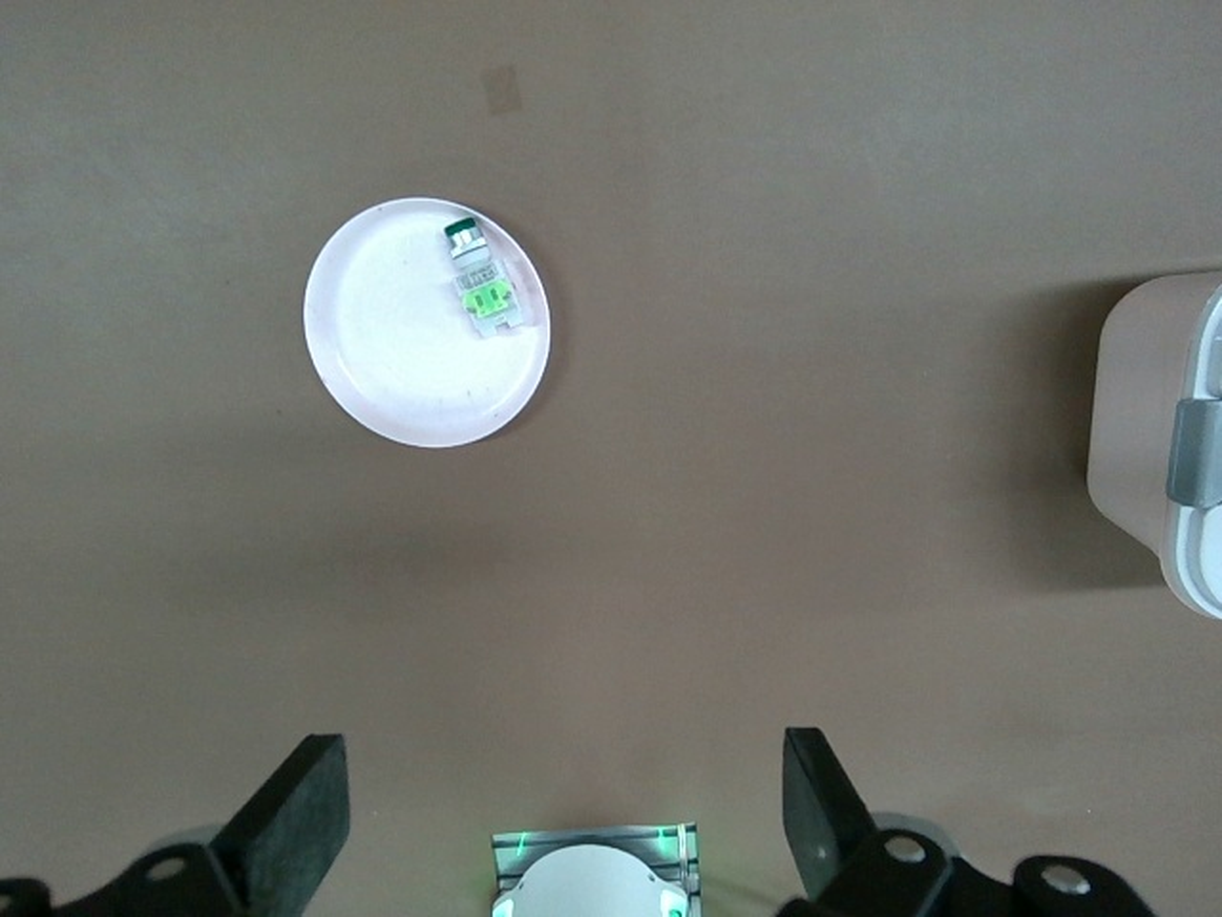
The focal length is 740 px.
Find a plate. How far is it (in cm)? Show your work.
Location: (401, 354)
Opposite edges: (426, 199), (426, 446)
Span in pixels = 446 − 199 = 247 px
True span ≈ 18.3 cm
Depth = focal length × true span / span in pixels = 740 × 18.3 / 247 = 54.8 cm
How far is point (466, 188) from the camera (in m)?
0.541
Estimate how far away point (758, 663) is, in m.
0.647
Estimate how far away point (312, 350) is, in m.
0.558
